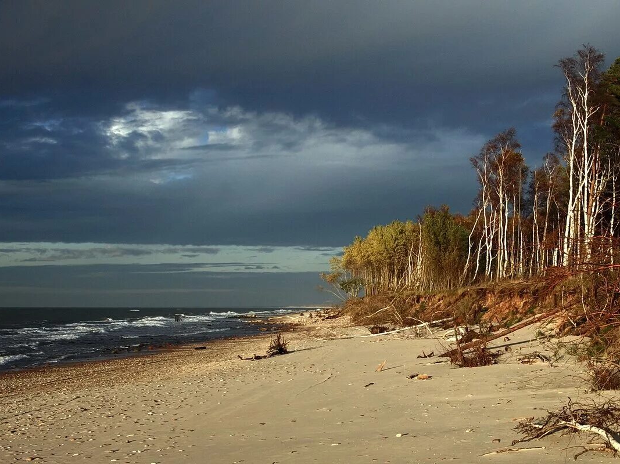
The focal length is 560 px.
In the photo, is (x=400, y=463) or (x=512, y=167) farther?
(x=512, y=167)

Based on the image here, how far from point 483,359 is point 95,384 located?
1115 cm

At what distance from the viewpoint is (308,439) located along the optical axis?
7364 millimetres

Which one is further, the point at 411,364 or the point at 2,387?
the point at 2,387

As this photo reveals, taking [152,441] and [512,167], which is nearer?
[152,441]

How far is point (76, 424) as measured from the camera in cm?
984

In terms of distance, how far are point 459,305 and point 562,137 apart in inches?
499

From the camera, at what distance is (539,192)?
4014 cm

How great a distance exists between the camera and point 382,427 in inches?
301

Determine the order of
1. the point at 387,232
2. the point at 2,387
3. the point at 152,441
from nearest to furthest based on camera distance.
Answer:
1. the point at 152,441
2. the point at 2,387
3. the point at 387,232

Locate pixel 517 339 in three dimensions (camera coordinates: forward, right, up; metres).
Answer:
(14.88, 5.55, -2.87)

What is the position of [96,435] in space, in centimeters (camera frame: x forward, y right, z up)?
(877, -333, -319)

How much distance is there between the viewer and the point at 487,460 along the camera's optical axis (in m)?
5.56

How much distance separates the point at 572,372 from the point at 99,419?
8.53m

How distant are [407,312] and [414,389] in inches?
780

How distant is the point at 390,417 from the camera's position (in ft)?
27.1

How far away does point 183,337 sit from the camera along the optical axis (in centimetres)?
4132

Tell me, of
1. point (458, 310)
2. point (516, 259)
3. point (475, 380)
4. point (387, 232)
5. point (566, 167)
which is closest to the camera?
point (475, 380)

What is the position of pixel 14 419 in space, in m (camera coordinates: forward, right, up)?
(10.89, -5.71, -3.64)

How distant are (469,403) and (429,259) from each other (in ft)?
130

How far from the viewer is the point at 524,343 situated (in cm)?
1340

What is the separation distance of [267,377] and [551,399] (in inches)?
306

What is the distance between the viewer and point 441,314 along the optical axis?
2579 centimetres
